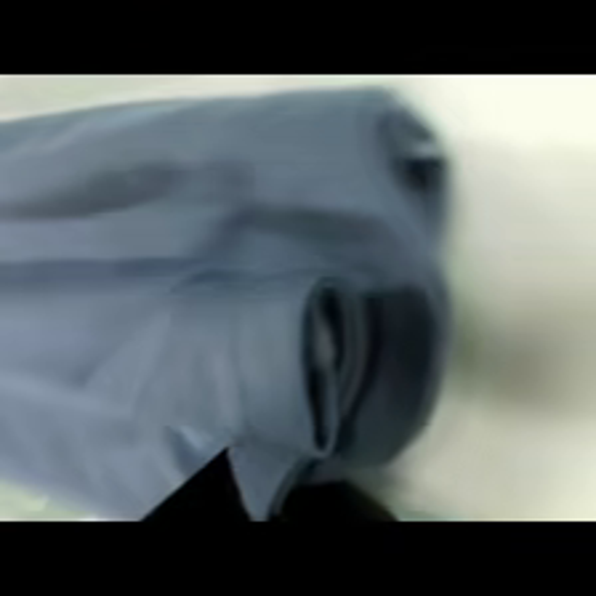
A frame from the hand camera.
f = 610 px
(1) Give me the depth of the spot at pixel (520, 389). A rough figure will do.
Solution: 15cm or so.
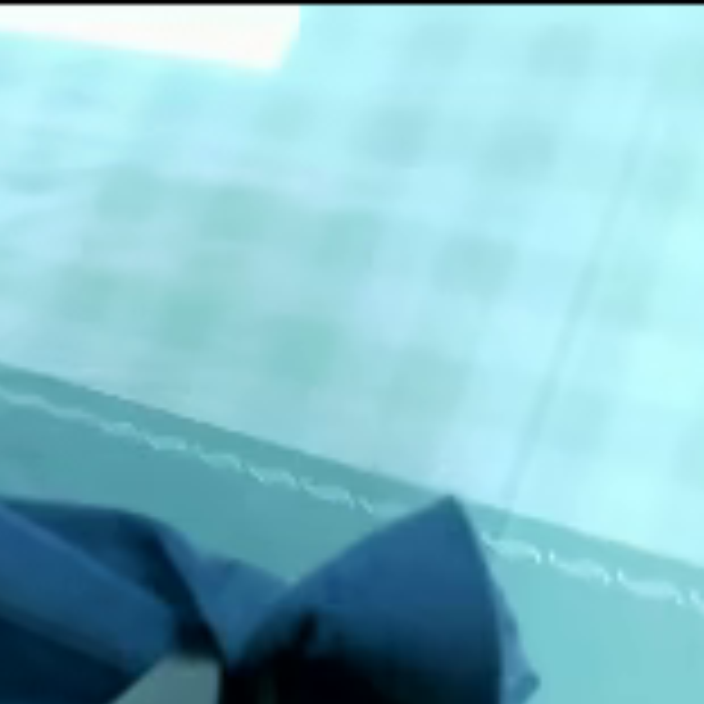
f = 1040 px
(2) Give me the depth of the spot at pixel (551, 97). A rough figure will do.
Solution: 67cm or so.
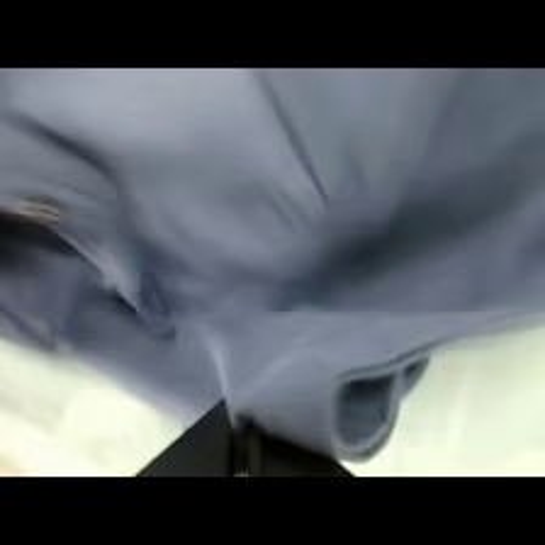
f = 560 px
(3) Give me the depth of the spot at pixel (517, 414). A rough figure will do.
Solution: 26cm or so.
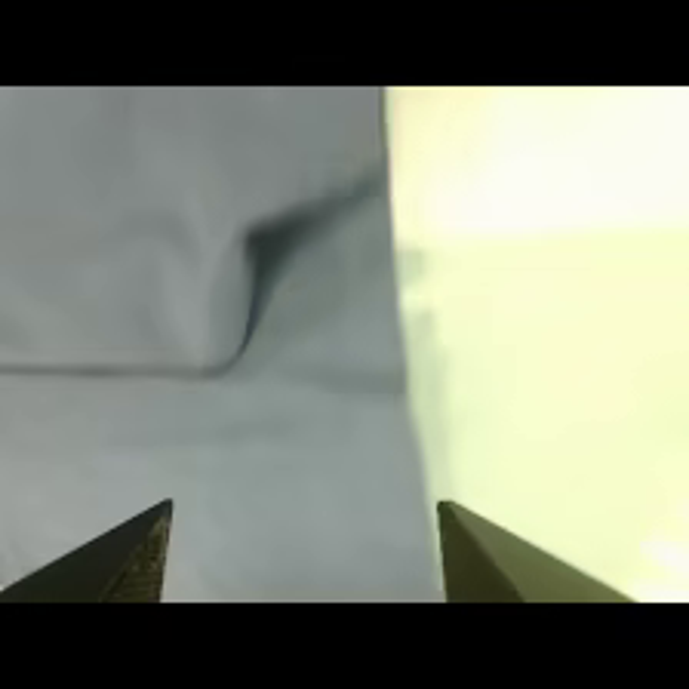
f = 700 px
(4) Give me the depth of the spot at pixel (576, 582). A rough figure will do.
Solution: 14cm or so.
